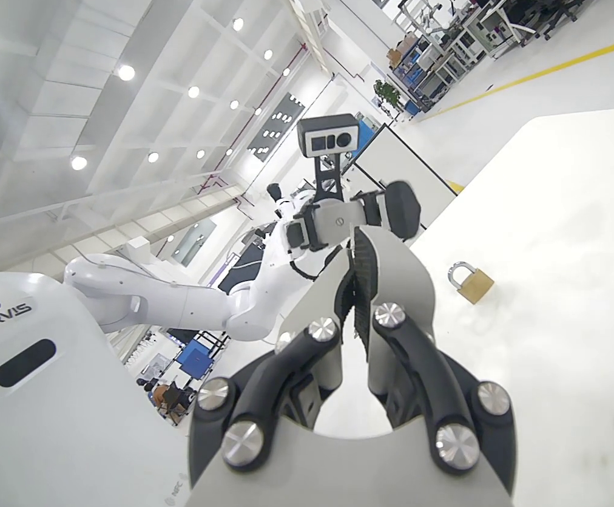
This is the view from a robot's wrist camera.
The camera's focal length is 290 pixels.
Say the depth of the brass padlock near (471, 282).

37.9cm.

distance from camera to the spot at (484, 338)?

33.3cm.

What distance is there between the brass padlock near (471, 282) and the spot at (364, 82)?

657.1cm.

Given 13cm, is the spot at (393, 320) nearer the camera than that? Yes or no?

Yes.

how much deeper in the frame is the spot at (361, 169) than the spot at (549, 340)

190.7cm.

How far does the camera sit from the spot at (399, 298)?

9.4cm.

